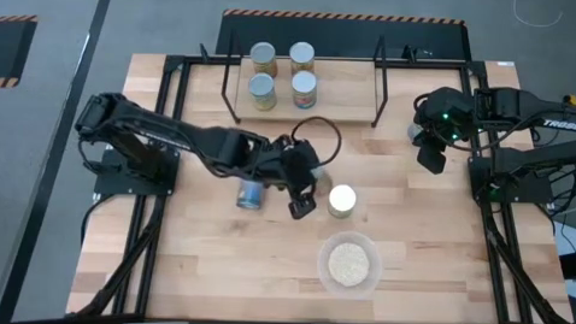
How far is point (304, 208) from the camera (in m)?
0.735
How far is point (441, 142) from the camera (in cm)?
83.3
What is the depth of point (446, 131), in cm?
80.4
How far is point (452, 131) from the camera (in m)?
0.792
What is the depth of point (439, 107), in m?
0.725
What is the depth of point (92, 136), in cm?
66.5
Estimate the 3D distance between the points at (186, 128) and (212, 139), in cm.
4.9
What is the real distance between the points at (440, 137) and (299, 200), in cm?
33.0
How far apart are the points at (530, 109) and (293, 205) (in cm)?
47.2
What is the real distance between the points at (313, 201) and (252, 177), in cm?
14.8
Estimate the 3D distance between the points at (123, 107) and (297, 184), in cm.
35.3
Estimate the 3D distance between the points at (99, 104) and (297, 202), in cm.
40.2
